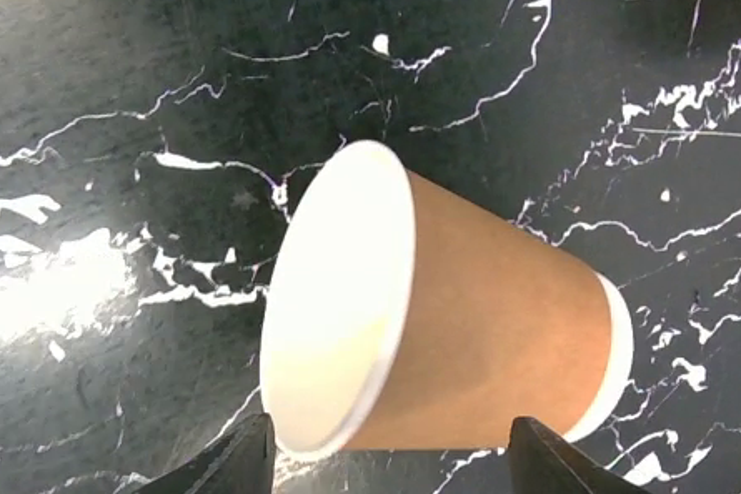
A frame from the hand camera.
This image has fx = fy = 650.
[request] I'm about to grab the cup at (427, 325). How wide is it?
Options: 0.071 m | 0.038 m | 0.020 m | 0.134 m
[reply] 0.071 m
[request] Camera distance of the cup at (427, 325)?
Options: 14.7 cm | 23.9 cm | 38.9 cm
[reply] 14.7 cm
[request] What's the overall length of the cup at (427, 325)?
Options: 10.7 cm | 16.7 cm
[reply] 10.7 cm
